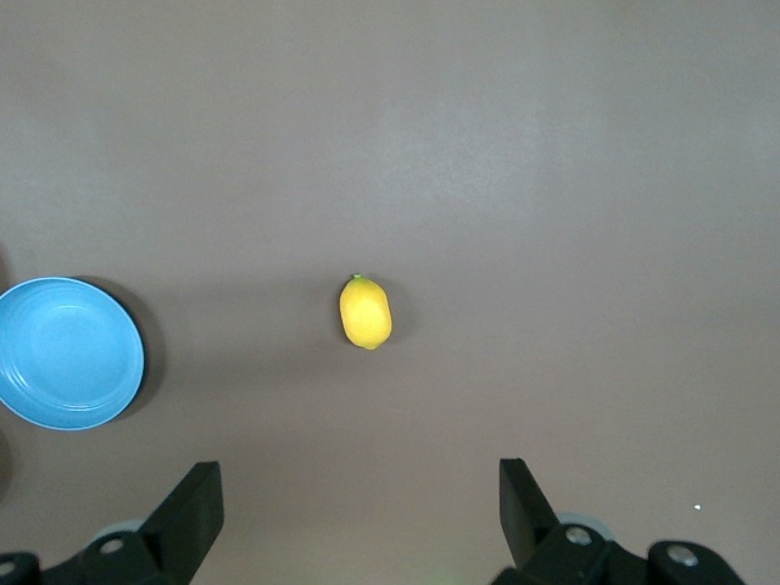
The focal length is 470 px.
1. whats the distance gripper tips -> the lemon @ column 367, row 319
Report lengths in cm. Tell me briefly.
Something like 38.9 cm.
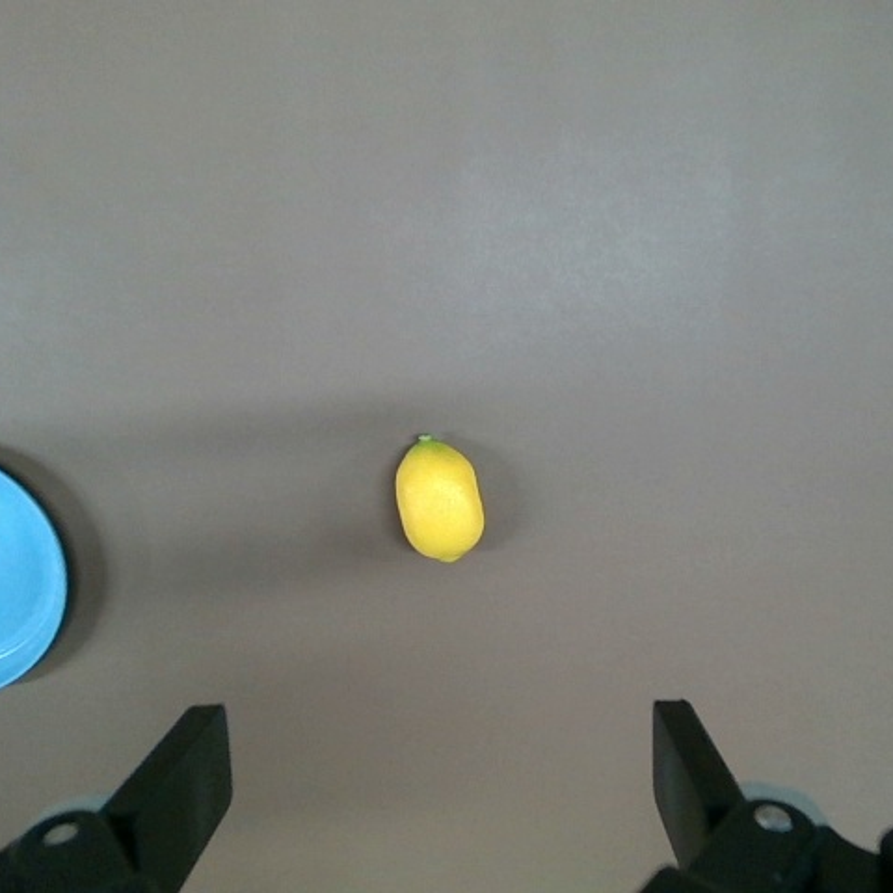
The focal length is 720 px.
2. whats the distance gripper tips -> the lemon @ column 441, row 512
Report lengths in cm. Tell me briefly.
Something like 33.1 cm.
